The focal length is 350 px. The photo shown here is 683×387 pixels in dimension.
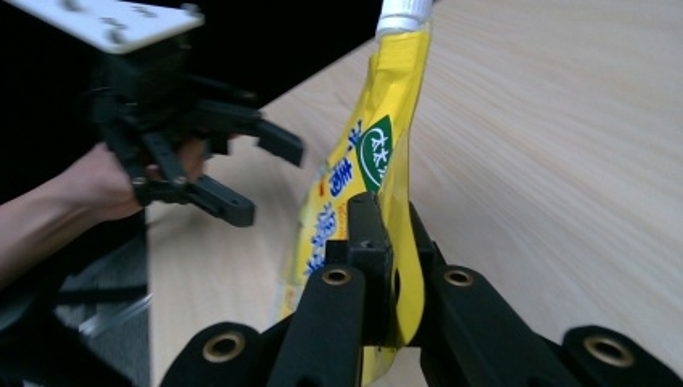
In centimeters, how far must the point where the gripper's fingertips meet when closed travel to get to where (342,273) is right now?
4.3

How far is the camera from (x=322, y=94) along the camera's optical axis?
422 millimetres

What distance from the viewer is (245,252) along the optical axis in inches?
11.88

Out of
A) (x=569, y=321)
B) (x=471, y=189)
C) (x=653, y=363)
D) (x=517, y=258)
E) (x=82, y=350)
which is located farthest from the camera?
(x=82, y=350)

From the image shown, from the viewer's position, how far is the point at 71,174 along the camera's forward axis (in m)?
0.298

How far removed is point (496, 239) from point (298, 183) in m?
0.183

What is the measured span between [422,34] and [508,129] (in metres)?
0.200

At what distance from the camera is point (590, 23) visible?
0.324 metres

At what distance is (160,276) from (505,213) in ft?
0.975

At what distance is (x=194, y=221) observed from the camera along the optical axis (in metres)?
0.356

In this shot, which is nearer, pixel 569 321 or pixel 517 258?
pixel 569 321

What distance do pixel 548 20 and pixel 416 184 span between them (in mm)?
236

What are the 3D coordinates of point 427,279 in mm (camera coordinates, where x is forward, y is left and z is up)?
(75, -19, -19)

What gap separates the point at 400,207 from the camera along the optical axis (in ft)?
0.270

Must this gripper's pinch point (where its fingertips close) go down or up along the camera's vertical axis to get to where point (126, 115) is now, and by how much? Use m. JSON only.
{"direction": "up", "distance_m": 0.057}

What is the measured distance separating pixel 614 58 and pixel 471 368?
33.9 centimetres

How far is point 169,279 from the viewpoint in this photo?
0.315 meters

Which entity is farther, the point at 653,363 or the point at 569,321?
the point at 569,321

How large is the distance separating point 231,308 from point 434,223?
0.166m

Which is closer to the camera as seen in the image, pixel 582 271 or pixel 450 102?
pixel 582 271

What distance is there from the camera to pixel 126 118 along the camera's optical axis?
22.4 cm

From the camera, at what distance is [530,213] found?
0.227 meters

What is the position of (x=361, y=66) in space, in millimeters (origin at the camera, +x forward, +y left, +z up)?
(431, -25, 156)

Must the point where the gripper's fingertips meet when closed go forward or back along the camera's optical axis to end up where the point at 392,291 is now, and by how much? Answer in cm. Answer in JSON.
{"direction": "back", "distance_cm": 3.5}

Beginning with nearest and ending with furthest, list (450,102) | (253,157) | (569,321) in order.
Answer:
1. (569,321)
2. (450,102)
3. (253,157)

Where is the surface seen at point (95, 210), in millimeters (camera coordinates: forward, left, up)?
(308, 217, -15)

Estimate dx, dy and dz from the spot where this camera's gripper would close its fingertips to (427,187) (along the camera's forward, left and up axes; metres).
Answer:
(0.160, -0.059, 0.011)
